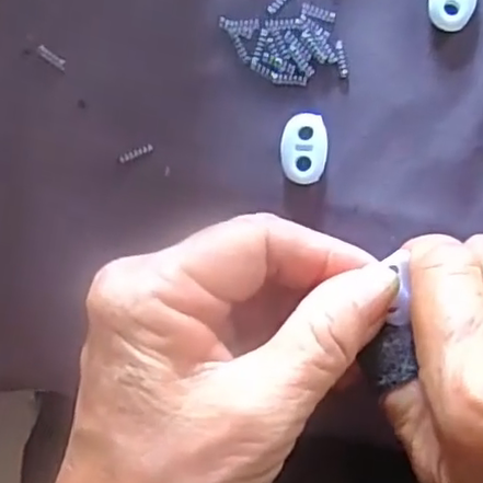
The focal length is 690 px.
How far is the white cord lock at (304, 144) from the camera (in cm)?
23.1
